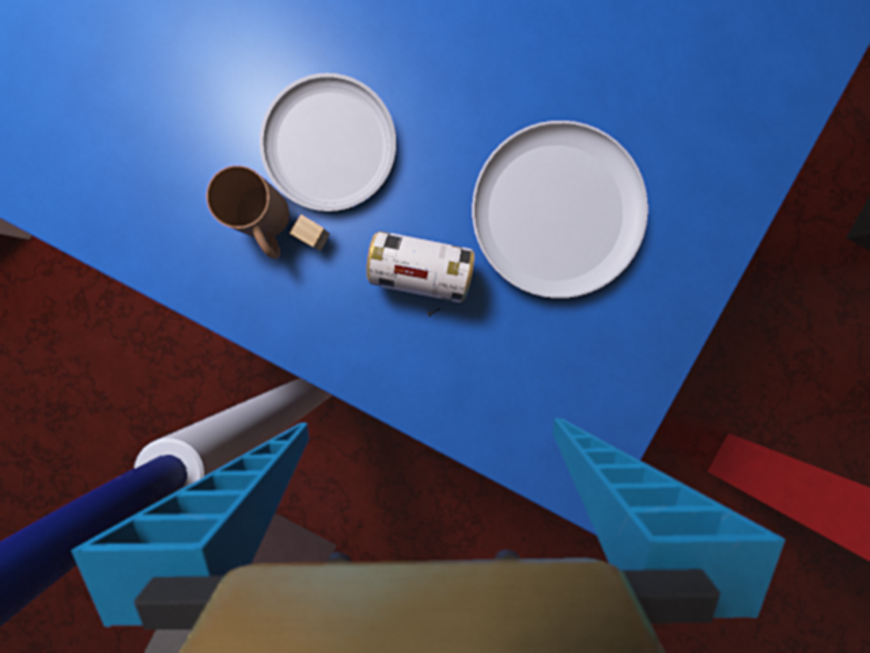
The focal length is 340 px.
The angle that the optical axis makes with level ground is 89°.
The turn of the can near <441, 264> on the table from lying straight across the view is 11°.
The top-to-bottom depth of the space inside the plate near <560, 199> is 0.6 in.
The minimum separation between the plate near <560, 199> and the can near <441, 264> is 0.6 in.
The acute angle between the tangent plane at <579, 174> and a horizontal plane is 0°.
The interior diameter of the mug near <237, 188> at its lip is 2.7 in.
